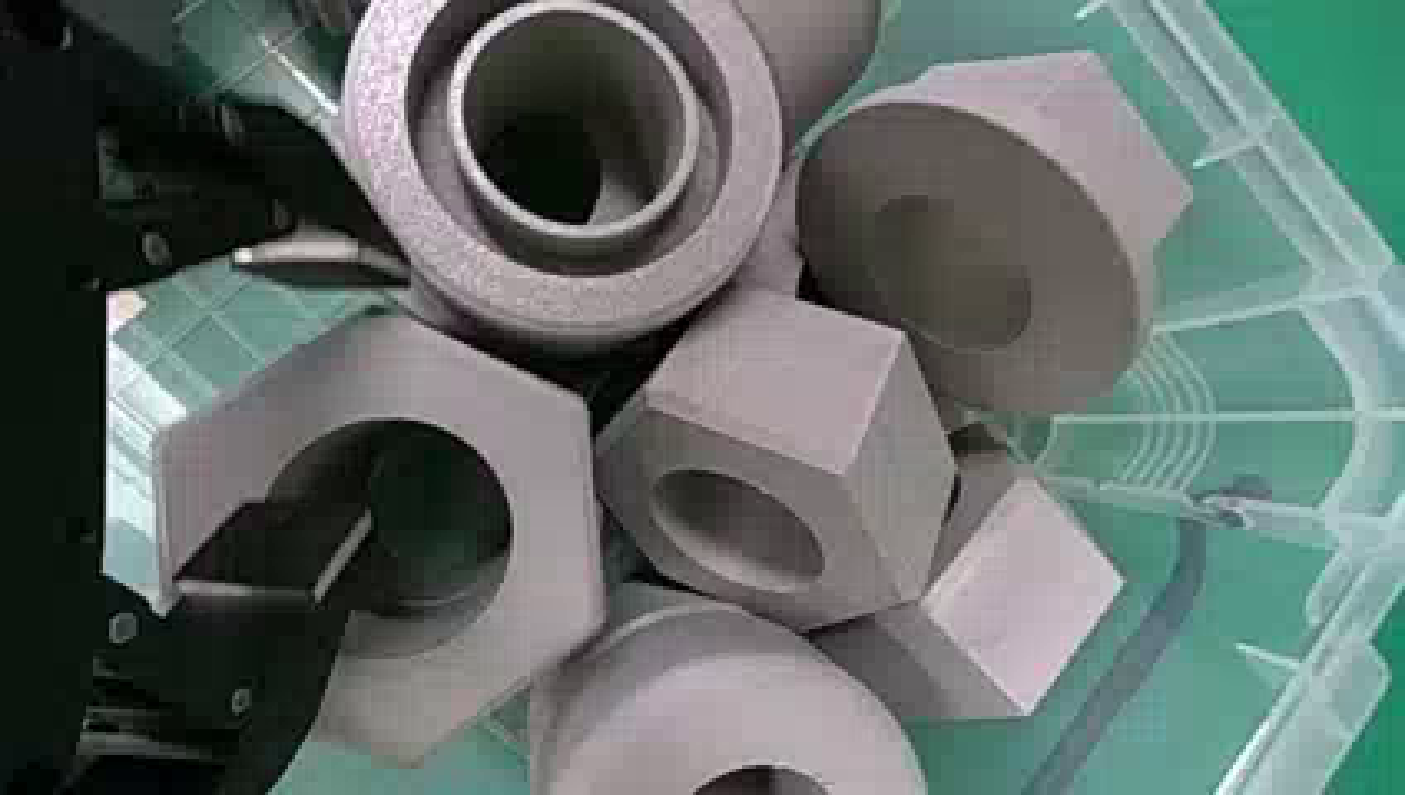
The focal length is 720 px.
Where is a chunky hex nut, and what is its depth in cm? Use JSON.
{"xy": [777, 468], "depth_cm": 16.4}
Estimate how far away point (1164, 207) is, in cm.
16.6
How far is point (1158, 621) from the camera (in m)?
0.199
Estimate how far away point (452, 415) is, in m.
0.163
